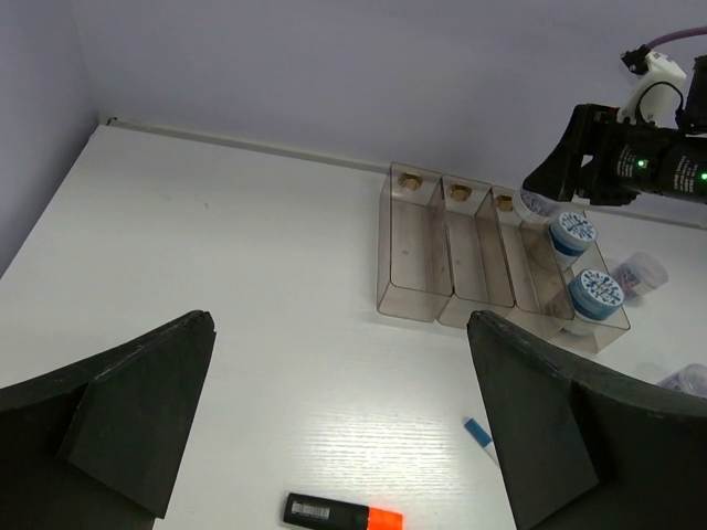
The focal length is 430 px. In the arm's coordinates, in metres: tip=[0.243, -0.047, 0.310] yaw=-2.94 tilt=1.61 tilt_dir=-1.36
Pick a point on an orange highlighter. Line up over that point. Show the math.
Orange highlighter: at (307, 512)
Where the gripper would land: (275, 516)
Error right in the image ≈ 0.026 m
Error up in the image ≈ 0.002 m
Image right, in the arm's axes = (cos(yaw), sin(yaw)) = (cos(-2.94), sin(-2.94)) = (-0.980, -0.200)
Image up, in the arm's axes = (-sin(yaw), cos(yaw)) = (0.200, -0.980)
Move = error right × image right + error up × image up = 0.026 × (-0.980, -0.200) + 0.002 × (0.200, -0.980) = (-0.025, -0.007) m
Target = tip + move = (0.243, -0.047) + (-0.025, -0.007) = (0.218, -0.054) m
Distance to move = √((-0.025)² + (-0.007)²) = 0.026 m
Already lined up (within 0.02 m)? 0.026 ≥ 0.02, so no
